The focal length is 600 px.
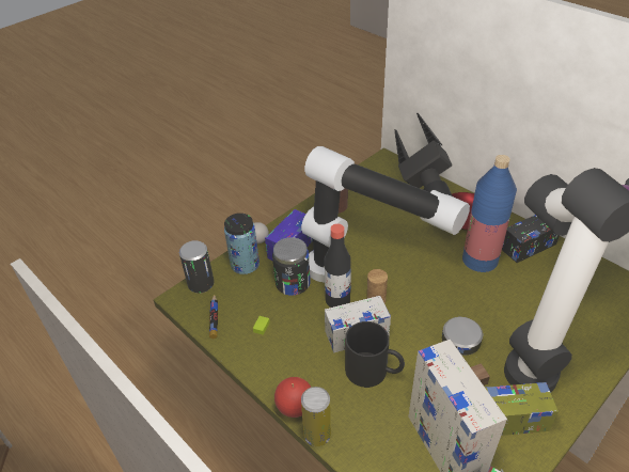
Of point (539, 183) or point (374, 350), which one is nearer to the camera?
point (539, 183)

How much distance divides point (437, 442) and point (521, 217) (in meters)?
0.762

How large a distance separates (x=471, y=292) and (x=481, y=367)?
0.238 metres

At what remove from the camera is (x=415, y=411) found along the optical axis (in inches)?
45.25

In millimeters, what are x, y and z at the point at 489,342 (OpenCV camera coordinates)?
(387, 235, 1328)

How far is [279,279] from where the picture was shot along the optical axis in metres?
1.415

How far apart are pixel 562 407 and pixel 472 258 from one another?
403 millimetres

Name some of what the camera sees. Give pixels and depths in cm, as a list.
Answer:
- marker [214,318]: 137.7 cm
- cylinder [377,284]: 135.3 cm
- mug [368,344]: 129.2 cm
- box [524,407]: 112.7 cm

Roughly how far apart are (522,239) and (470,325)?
0.285 meters

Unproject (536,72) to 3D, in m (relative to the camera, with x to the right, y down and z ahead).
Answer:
(0.508, -0.375, 1.377)

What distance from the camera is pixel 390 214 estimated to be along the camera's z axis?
1.651 metres

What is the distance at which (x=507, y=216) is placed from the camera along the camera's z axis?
137.0 centimetres

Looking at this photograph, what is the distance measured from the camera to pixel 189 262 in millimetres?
1381

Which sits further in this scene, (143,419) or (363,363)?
(363,363)

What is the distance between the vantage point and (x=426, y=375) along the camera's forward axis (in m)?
1.044

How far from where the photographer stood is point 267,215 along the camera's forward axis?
2905 mm

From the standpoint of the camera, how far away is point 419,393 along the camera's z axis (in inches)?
43.49

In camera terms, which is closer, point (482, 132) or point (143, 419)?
point (143, 419)
